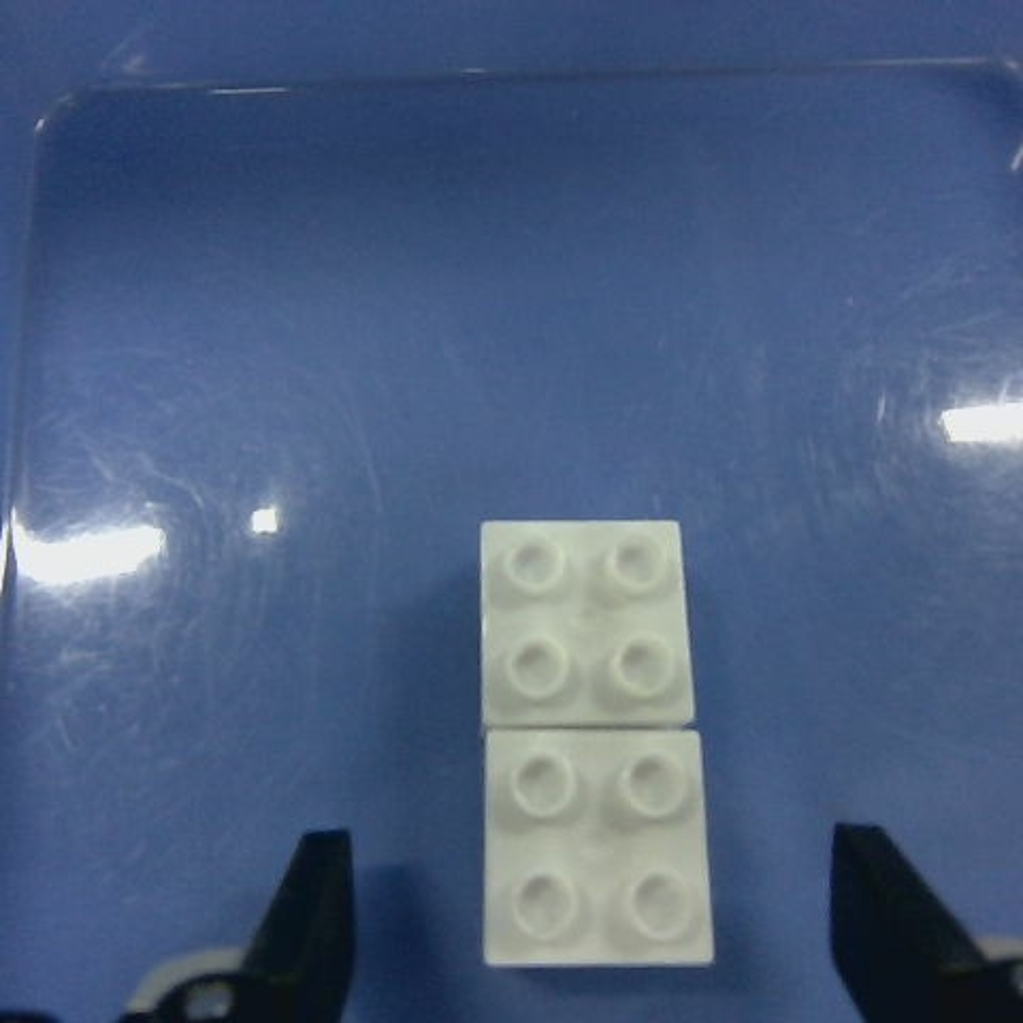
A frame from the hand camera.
How far off is the block located at 593,810 from whoever took this picture? Measure in centimetres. Answer in a sentence. -> From the viewpoint of this photo, the block located at 593,810 is 14.6 centimeters away.
How far off is the large shallow blue plastic tray located at 229,299 from whoever took this picture? Measure in centimetres. Answer in a sentence. -> From the viewpoint of this photo, the large shallow blue plastic tray located at 229,299 is 19.2 centimeters away.
To grasp the block located at 593,810, what opening width is needed? Measure in centimetres. Answer in a sentence. -> The width of the block located at 593,810 is 3.2 centimeters.
